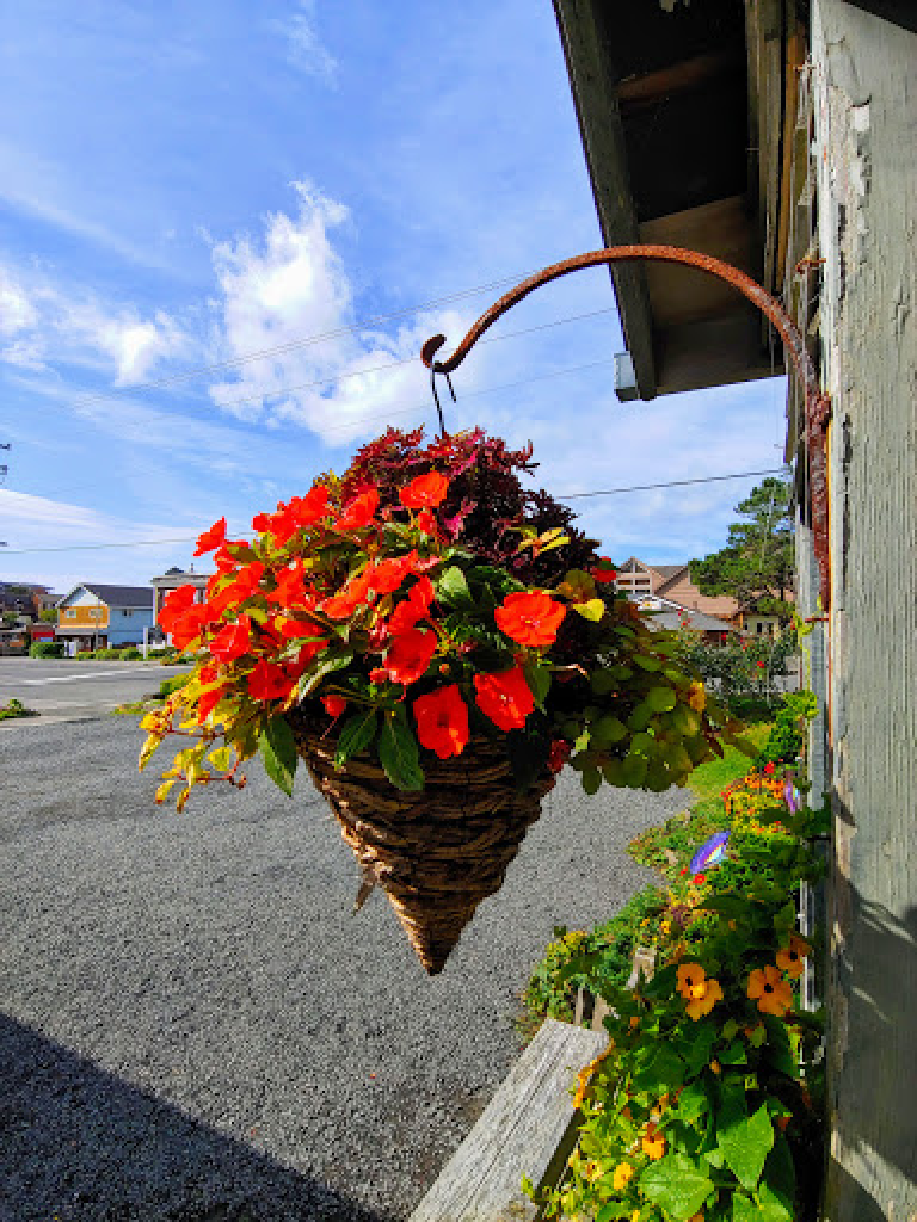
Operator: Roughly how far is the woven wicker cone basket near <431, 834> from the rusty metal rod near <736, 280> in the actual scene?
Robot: 79.6 cm.
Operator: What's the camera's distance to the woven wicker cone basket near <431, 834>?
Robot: 101.7 cm.
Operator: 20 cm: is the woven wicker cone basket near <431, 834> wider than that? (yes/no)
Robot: Yes.
